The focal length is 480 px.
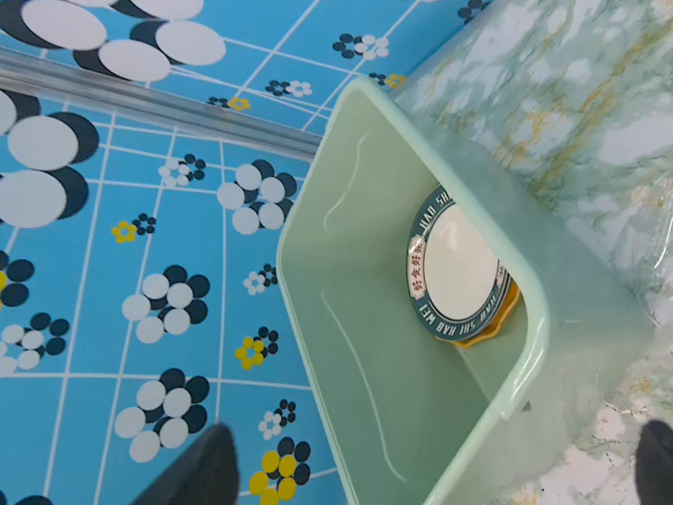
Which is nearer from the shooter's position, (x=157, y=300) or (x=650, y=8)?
(x=650, y=8)

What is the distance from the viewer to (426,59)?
0.736m

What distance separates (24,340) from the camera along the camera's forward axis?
27.57 inches

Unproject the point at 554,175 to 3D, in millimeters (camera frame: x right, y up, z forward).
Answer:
(236, 76, 483)

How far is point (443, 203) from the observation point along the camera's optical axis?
23.40 inches

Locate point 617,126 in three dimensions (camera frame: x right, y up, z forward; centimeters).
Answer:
(27.7, 11.4, 42.6)

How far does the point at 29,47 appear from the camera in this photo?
71.7 cm

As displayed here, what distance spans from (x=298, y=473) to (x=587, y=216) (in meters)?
0.610

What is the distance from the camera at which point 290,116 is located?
0.896 m

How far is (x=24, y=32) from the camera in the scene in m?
0.690

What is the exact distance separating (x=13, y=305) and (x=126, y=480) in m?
0.254

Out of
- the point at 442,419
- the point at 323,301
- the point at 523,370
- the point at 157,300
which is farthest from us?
the point at 157,300

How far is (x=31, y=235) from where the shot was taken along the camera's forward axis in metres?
0.725

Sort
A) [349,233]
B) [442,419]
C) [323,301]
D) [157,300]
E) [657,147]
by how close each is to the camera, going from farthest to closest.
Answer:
[157,300], [349,233], [323,301], [442,419], [657,147]

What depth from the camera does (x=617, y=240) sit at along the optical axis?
0.419m

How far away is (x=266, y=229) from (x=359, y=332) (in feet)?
1.294

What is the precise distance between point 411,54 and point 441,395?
48.6 centimetres

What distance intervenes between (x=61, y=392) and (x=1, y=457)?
7.7 centimetres

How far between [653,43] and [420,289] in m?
0.368

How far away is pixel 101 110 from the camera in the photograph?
2.625 feet

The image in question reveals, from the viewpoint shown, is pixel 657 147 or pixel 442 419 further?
pixel 442 419

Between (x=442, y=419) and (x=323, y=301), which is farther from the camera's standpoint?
(x=323, y=301)

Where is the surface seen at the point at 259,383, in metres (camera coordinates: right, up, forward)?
(-0.112, -0.190, 0.844)
